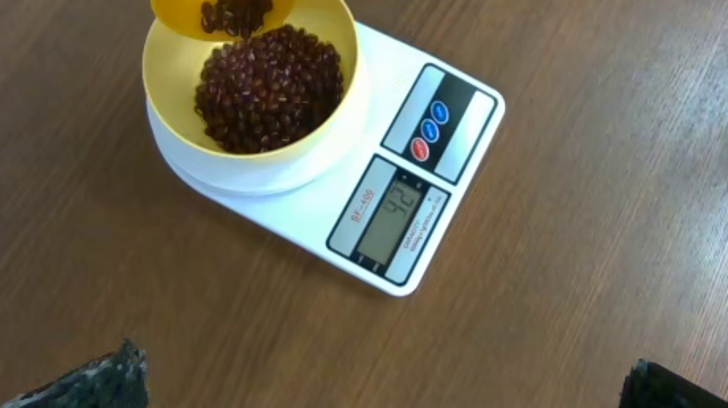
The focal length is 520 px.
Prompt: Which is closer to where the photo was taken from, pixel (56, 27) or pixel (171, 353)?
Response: pixel (171, 353)

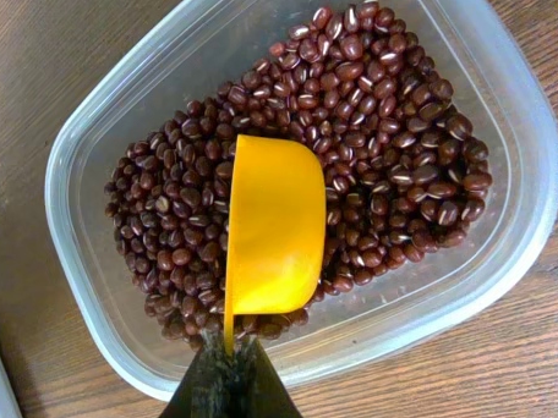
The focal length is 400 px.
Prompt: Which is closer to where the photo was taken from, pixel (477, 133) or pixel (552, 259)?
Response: pixel (477, 133)

